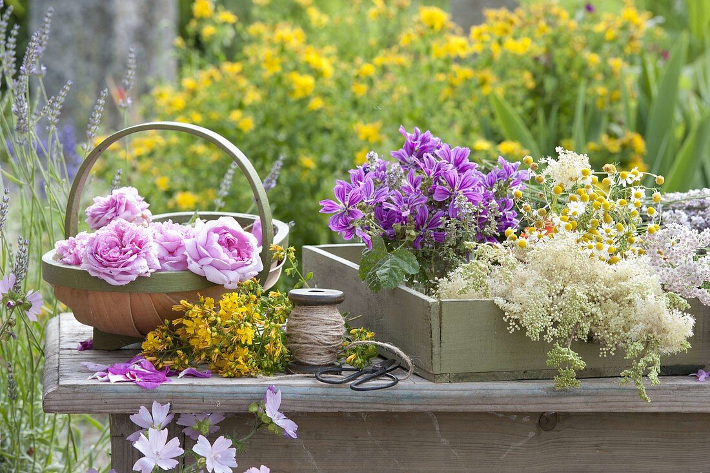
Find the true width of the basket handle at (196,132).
0.22 m.
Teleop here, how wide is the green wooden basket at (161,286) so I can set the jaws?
0.26 m.
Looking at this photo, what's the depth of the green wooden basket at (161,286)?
1.34 m.
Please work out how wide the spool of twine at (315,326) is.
0.07 m.
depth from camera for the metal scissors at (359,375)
1.33 m.
